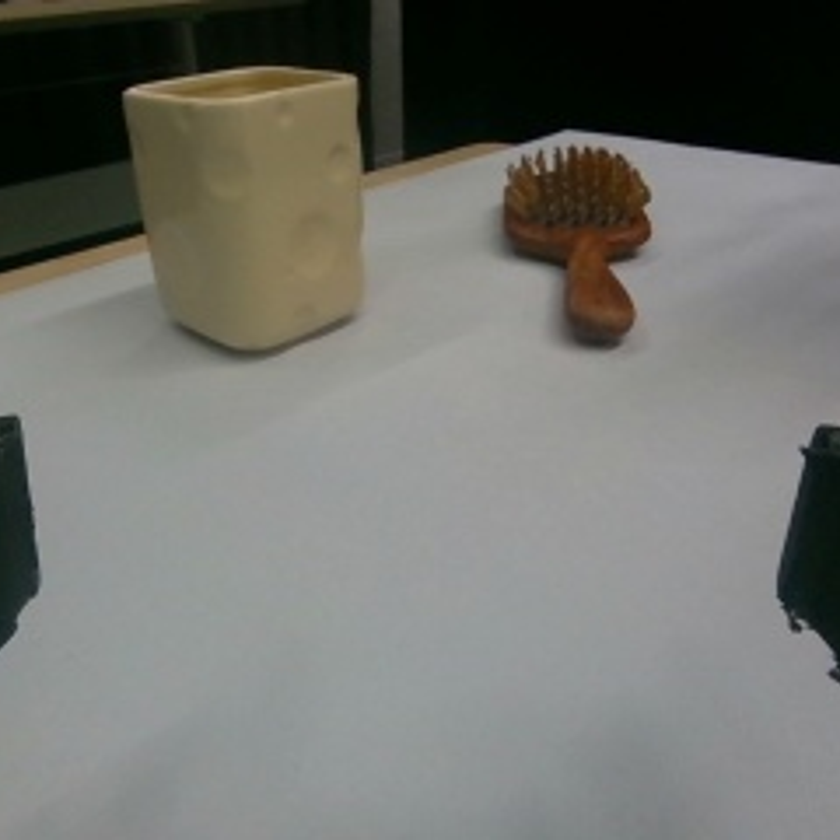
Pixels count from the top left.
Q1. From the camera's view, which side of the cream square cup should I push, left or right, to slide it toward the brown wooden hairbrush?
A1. Left.

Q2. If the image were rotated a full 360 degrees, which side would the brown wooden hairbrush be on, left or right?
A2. Right.

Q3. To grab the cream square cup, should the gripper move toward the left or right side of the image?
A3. Left.

